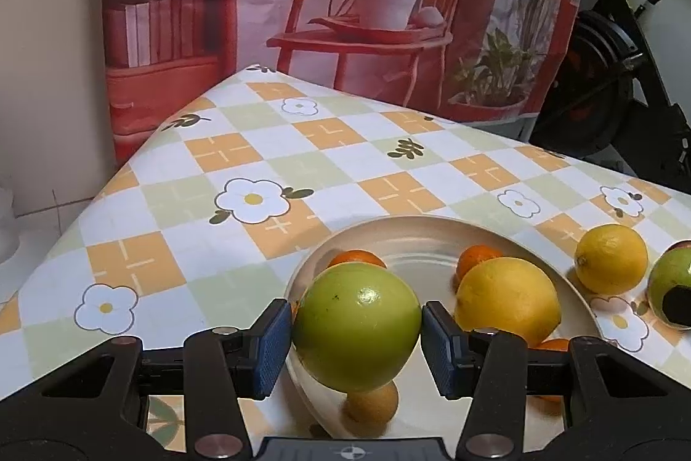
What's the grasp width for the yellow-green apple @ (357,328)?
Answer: It's about 3.8 centimeters across.
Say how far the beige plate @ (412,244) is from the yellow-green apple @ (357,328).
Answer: Best guess: 17.9 centimeters.
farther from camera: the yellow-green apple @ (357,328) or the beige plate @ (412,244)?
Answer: The beige plate is the more distant one.
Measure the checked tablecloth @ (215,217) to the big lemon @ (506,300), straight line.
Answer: Close to 20.2 centimeters.
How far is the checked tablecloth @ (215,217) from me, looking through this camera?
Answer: That's 31.6 centimeters.
